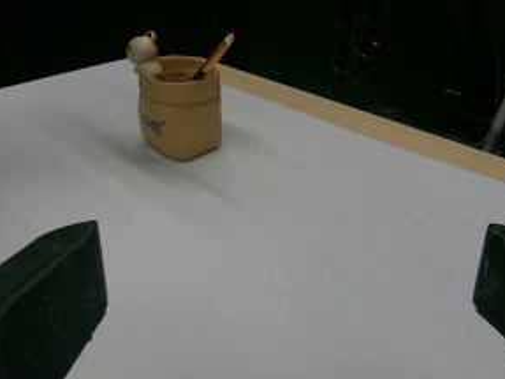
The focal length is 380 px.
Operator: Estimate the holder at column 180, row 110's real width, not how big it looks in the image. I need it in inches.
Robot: 3.0 in
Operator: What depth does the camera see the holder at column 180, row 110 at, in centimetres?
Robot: 33.2 cm
